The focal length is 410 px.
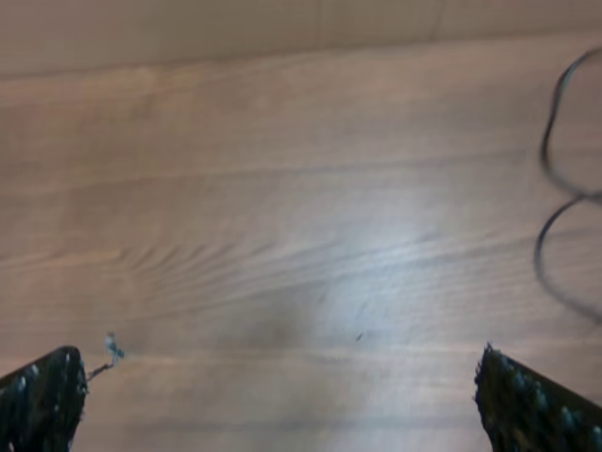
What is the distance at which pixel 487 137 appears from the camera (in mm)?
497

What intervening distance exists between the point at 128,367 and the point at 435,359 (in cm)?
33.8

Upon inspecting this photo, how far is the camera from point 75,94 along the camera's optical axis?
1.776ft

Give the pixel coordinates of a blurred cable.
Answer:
[553,215]

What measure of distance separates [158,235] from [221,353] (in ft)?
0.52

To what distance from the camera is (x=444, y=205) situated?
18.84 inches

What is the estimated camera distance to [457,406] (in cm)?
42.6

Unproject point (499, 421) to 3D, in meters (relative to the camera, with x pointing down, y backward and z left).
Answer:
(0.041, -0.087, -0.042)

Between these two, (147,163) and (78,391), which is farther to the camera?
(147,163)

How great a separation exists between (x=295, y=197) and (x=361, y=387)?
224mm

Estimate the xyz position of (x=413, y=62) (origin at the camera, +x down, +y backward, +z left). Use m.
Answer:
(-0.210, -0.527, -0.144)

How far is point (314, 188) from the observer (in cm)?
49.1

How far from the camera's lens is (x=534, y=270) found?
456mm

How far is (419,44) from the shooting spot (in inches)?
20.99

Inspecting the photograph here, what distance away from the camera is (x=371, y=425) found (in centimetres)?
42.5

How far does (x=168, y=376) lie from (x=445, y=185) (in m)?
0.38

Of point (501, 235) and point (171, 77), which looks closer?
point (501, 235)
